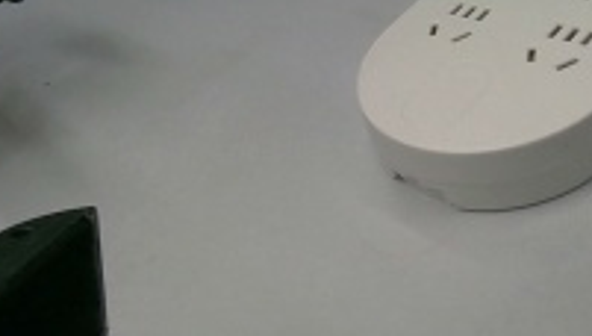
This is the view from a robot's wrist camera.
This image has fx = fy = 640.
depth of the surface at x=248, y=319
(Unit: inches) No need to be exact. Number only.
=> 9
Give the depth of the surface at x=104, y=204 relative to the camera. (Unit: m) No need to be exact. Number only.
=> 0.31
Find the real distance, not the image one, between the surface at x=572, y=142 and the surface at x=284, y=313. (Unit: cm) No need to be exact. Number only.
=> 11
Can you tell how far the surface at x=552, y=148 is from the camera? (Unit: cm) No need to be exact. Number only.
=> 19
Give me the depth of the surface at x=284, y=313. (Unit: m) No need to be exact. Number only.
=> 0.22
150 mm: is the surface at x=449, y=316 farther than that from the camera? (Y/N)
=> Y
